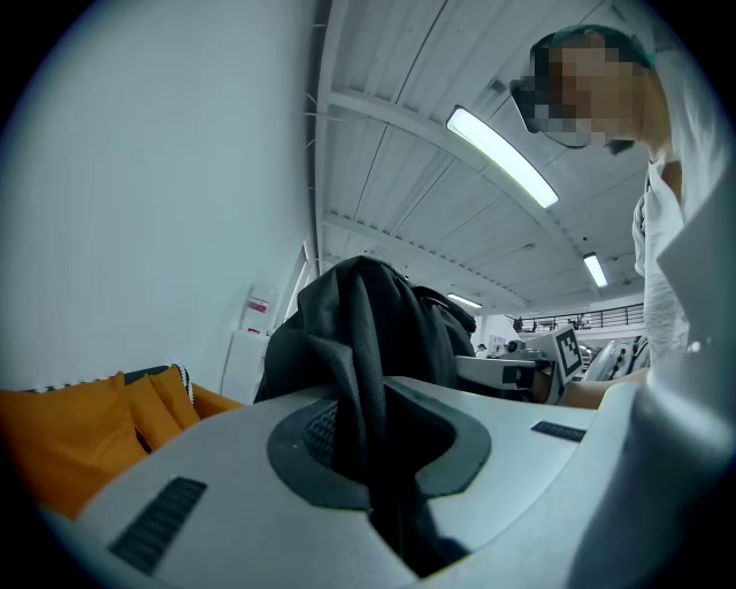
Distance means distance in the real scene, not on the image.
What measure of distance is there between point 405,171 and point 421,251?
5.320 feet

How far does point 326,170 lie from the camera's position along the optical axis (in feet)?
5.93

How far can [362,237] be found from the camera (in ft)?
10.28

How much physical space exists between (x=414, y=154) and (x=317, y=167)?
0.99 m

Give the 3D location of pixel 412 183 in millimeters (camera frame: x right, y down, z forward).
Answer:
(482, -1251, 1739)

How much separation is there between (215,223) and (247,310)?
32.24 inches

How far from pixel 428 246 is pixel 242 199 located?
8.983 feet

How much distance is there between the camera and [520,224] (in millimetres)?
1712

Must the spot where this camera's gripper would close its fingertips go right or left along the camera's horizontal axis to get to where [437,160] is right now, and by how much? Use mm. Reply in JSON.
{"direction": "right", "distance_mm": 651}

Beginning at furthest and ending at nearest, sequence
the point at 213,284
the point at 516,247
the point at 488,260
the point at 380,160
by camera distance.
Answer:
the point at 488,260
the point at 516,247
the point at 380,160
the point at 213,284

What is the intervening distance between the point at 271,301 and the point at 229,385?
0.83m

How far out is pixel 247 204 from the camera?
0.95 metres

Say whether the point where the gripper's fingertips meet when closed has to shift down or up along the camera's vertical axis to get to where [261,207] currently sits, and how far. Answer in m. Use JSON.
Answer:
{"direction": "up", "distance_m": 0.728}

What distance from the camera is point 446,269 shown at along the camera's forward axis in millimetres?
3412

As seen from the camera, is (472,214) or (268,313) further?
(472,214)

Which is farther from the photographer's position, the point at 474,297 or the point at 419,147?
the point at 474,297

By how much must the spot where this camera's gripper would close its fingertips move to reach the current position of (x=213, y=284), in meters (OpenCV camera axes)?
(-0.979, -0.111, 0.753)

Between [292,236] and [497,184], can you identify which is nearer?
[497,184]

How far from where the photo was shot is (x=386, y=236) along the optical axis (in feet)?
9.50

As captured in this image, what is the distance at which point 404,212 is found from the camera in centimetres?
224.3

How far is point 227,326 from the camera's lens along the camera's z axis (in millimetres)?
1126

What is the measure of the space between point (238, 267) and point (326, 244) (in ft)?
9.22

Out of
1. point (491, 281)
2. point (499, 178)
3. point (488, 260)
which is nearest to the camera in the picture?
point (499, 178)

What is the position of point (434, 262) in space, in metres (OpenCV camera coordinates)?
(1.269, -0.612, 3.265)

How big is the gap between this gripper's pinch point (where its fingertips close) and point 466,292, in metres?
4.92

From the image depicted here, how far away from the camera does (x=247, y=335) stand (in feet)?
4.10

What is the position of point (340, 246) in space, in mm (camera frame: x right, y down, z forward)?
(-631, -1042, 3717)
